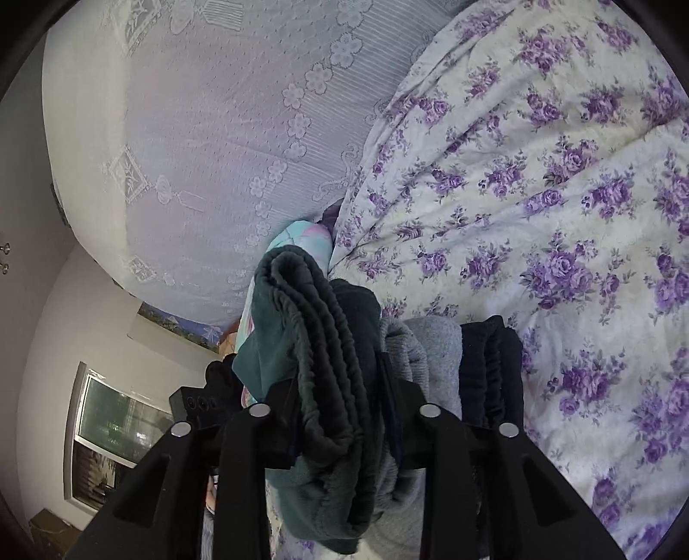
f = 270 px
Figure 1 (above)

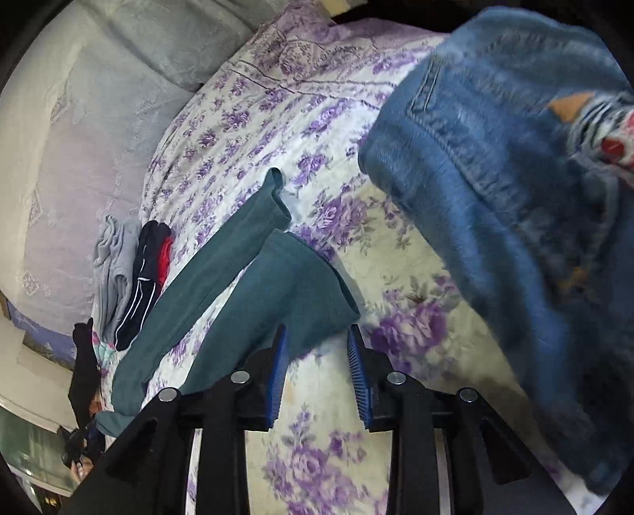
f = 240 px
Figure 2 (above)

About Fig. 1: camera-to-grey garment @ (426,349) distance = 15 cm
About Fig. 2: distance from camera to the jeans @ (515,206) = 6 cm
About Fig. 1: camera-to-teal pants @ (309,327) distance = 11 cm
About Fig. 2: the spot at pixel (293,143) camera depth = 27 cm
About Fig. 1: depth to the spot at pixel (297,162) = 45 cm
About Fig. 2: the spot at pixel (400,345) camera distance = 11 cm
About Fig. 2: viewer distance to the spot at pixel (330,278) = 14 cm
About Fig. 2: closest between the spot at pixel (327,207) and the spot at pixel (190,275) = the spot at pixel (327,207)
